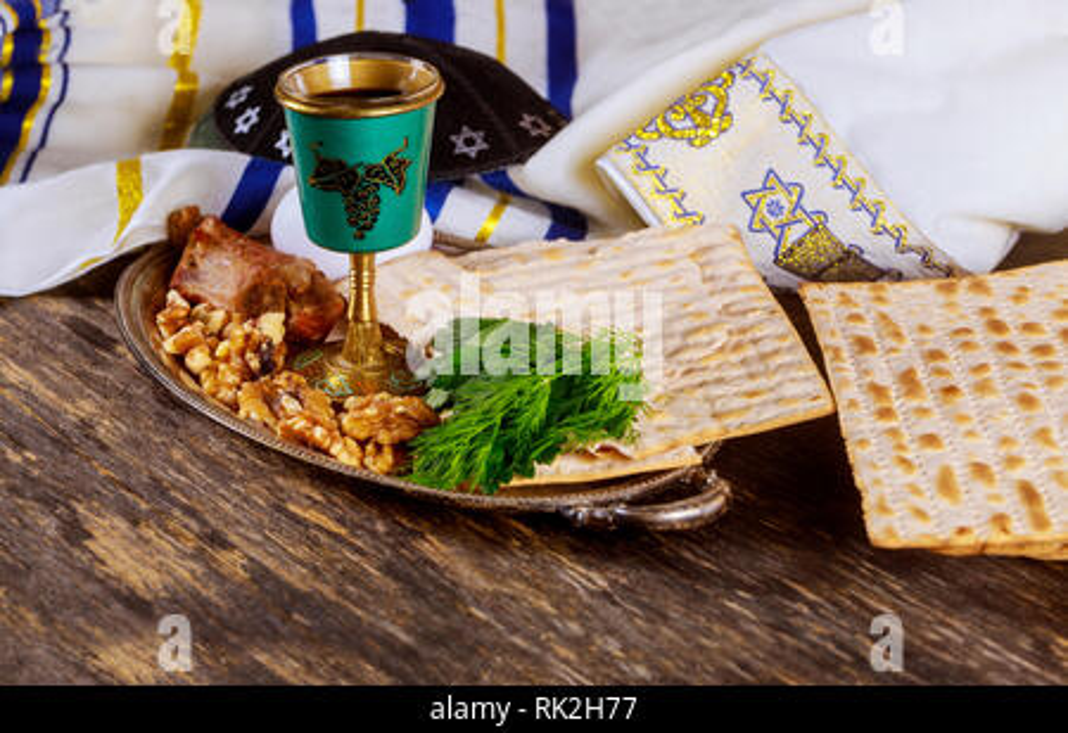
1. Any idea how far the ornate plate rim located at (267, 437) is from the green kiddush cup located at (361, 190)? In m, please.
0.10 m
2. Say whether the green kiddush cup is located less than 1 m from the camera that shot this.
yes
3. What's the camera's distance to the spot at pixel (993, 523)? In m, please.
0.63 m
